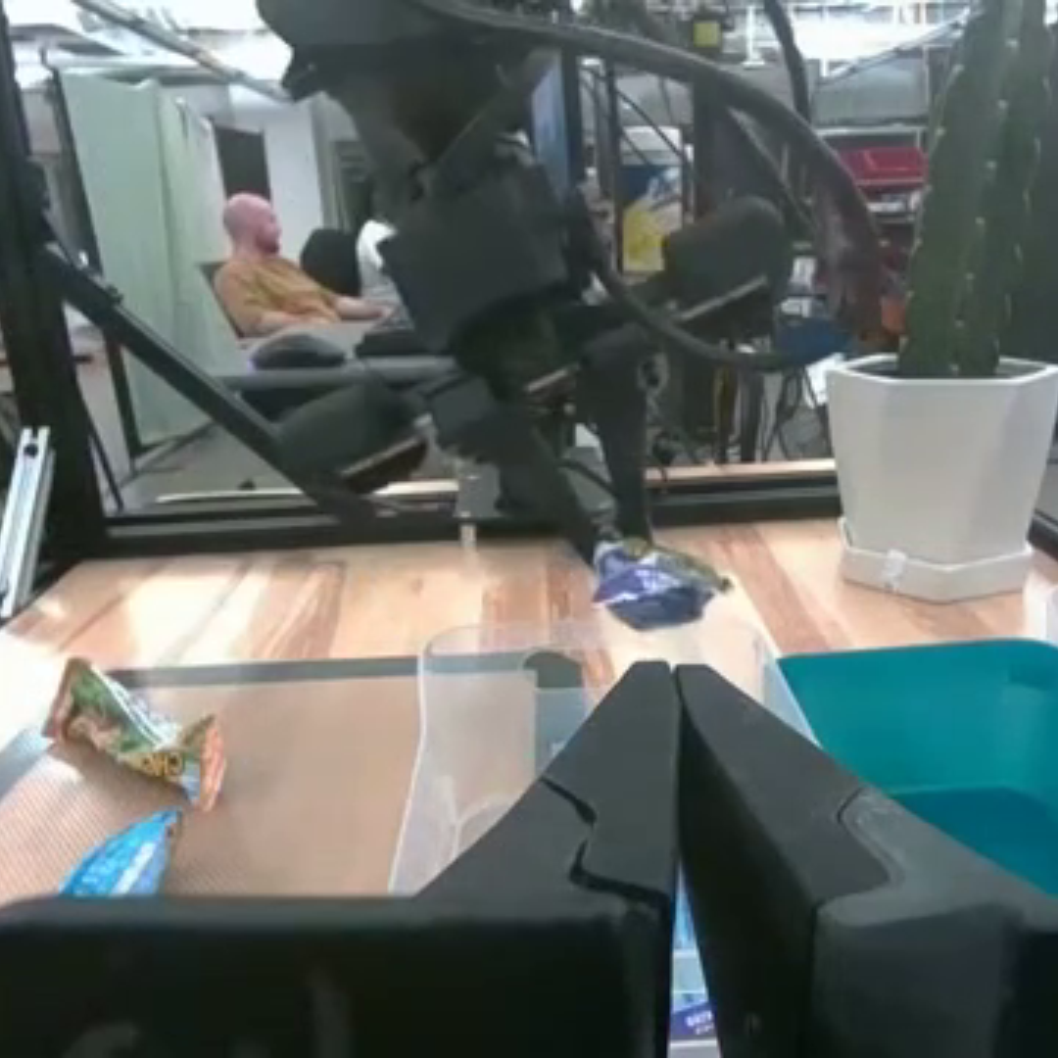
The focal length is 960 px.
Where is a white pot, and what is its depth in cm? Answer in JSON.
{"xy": [938, 439], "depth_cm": 58.8}
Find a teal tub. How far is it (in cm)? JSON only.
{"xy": [983, 730], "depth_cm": 40.7}
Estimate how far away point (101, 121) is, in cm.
305.1
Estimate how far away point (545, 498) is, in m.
0.33
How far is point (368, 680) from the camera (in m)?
0.54
